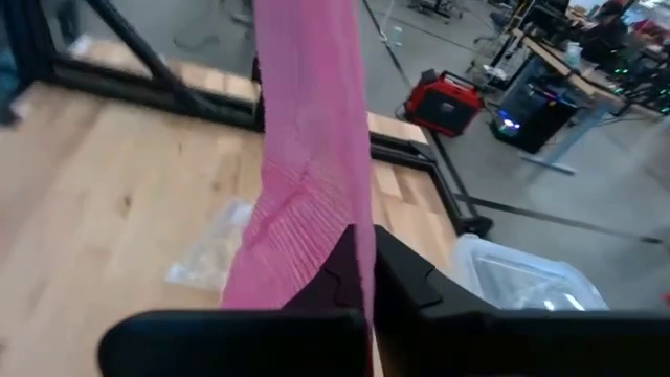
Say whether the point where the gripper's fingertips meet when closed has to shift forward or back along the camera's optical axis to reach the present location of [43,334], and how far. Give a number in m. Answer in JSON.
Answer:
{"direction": "forward", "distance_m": 0.198}

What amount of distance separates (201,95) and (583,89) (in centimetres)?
294.7

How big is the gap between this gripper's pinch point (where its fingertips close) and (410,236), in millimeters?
495

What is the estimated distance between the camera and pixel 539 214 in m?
2.411

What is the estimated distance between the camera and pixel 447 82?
2.480 meters

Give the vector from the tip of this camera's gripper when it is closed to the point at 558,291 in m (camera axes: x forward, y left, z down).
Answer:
(0.258, -0.235, 0.096)

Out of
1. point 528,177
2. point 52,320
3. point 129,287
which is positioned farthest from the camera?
point 528,177

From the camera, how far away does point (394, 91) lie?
293.5 cm

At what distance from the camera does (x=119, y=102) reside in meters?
0.554

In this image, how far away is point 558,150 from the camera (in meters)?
3.004

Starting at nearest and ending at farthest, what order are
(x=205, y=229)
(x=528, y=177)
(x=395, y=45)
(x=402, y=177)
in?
(x=205, y=229) < (x=402, y=177) < (x=528, y=177) < (x=395, y=45)

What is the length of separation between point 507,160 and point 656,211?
170.2 centimetres

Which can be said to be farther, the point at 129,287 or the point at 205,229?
the point at 205,229

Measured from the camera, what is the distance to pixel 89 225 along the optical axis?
1.290 feet

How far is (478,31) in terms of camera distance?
4.760 metres

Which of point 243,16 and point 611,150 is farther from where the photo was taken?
point 611,150

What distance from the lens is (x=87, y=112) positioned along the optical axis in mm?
514

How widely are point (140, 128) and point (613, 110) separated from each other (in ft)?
10.662

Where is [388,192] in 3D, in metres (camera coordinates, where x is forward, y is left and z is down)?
(0.648, -0.104, 0.010)

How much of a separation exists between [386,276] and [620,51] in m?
3.910

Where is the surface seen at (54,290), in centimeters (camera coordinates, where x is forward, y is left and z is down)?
(33.5, 27.9, 10.3)

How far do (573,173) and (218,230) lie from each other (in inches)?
141.77

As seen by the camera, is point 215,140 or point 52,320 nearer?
point 52,320

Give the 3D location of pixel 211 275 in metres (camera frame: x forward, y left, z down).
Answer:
(0.406, 0.147, 0.107)

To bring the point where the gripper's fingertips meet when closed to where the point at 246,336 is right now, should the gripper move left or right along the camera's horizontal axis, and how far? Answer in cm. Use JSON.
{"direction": "left", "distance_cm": 1.9}

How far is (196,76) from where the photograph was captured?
68.1cm

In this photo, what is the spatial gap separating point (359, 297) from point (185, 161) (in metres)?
0.512
